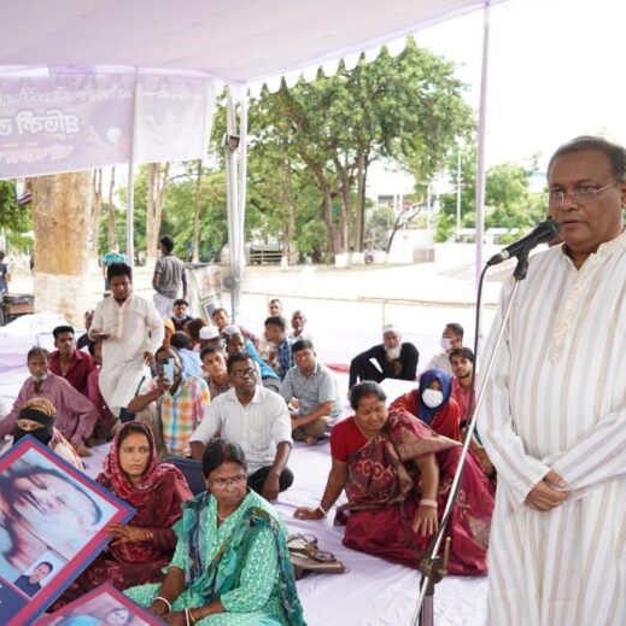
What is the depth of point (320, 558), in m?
3.469
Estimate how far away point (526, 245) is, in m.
1.701
